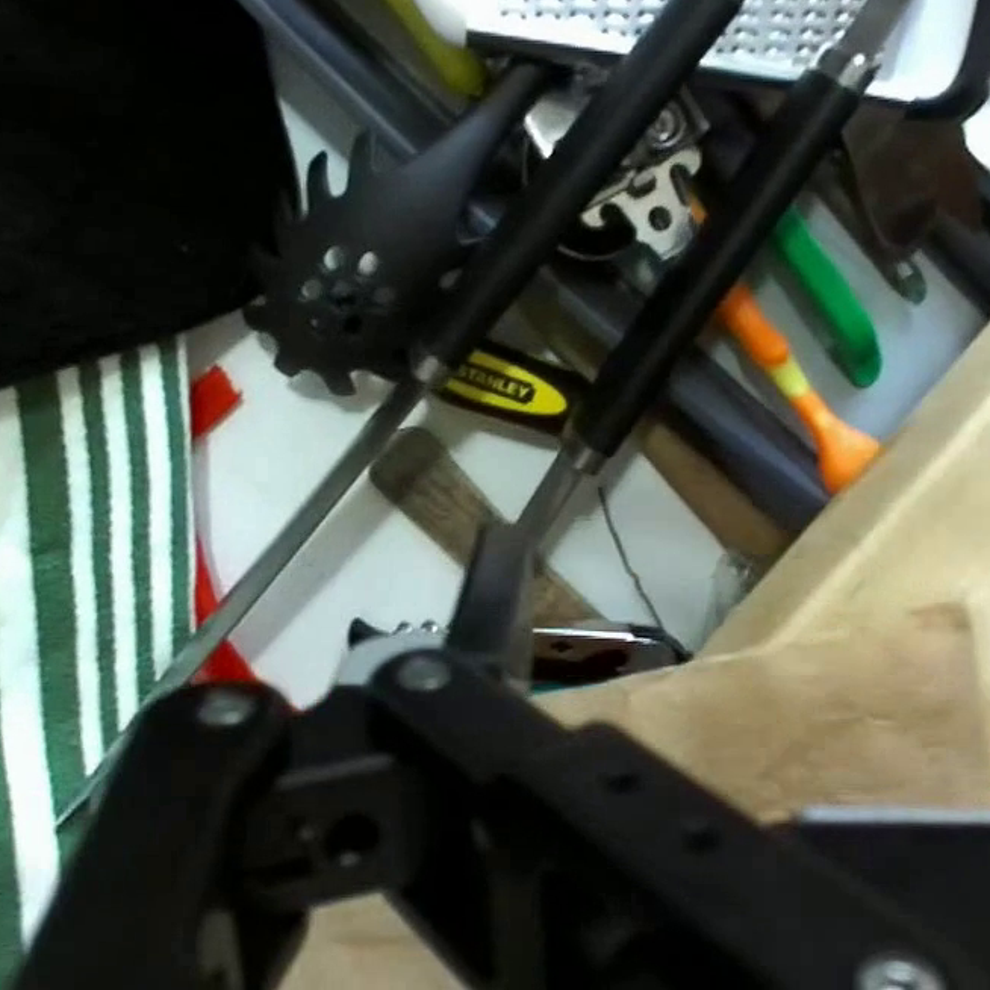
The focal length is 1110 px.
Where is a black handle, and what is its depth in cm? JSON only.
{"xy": [806, 129], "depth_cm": 31.2}
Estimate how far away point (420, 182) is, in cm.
32.8
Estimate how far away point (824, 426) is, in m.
0.339
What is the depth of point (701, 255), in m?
0.337
